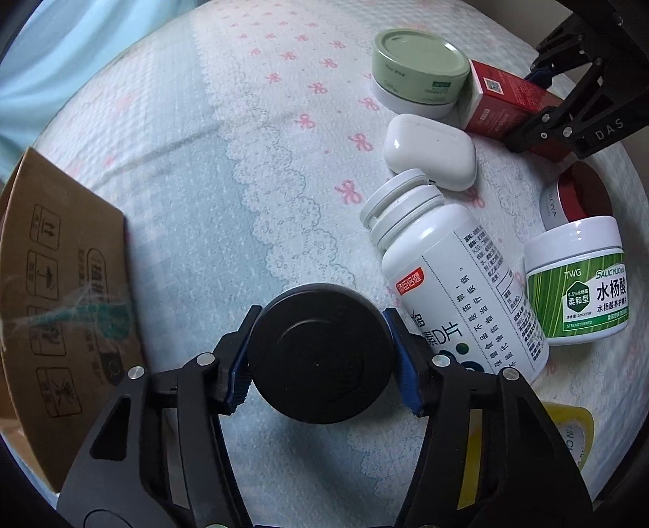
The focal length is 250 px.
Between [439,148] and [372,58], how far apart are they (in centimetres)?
8.0

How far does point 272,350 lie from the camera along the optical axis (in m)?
0.082

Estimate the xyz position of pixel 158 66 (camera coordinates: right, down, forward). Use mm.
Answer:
(-218, -238, 205)

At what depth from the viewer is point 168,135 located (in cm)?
16.0

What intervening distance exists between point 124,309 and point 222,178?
0.107 metres

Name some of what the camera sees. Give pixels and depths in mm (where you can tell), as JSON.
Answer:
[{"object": "black-lidded jar", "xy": [321, 358], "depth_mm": 80}, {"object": "open cardboard box", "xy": [61, 305]}, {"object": "bed", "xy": [243, 163], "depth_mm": 147}]

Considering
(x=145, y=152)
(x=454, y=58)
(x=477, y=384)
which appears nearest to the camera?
(x=477, y=384)

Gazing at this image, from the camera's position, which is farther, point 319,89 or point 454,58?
point 319,89

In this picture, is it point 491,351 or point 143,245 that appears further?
point 143,245

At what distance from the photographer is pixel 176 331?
12.3 centimetres

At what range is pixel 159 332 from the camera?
0.123 m

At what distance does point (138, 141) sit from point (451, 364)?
0.266 metres

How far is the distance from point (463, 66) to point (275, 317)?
0.184 metres

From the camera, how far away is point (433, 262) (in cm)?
8.2

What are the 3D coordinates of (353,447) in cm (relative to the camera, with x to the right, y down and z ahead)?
(1.5, 10.2, 9.8)

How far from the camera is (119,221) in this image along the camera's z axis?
136 mm

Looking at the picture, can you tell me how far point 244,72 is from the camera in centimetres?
17.2

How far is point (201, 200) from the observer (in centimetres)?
14.3
